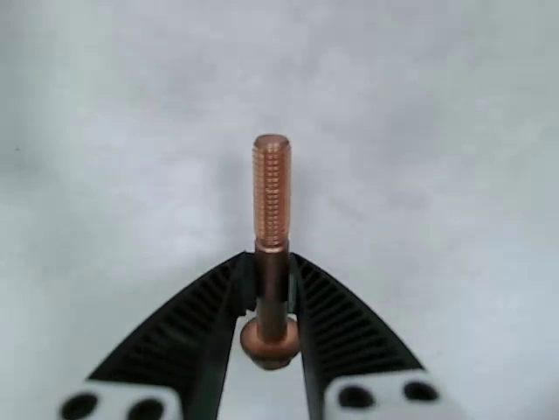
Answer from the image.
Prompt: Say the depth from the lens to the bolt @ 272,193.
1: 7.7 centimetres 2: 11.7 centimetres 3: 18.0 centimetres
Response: 2

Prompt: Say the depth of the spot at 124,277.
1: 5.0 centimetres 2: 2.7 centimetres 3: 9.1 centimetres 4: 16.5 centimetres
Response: 4

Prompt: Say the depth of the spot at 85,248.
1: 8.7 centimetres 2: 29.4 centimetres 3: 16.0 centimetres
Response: 3

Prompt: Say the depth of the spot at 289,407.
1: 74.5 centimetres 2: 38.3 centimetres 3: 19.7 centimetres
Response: 3

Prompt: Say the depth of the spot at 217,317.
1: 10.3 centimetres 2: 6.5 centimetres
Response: 1

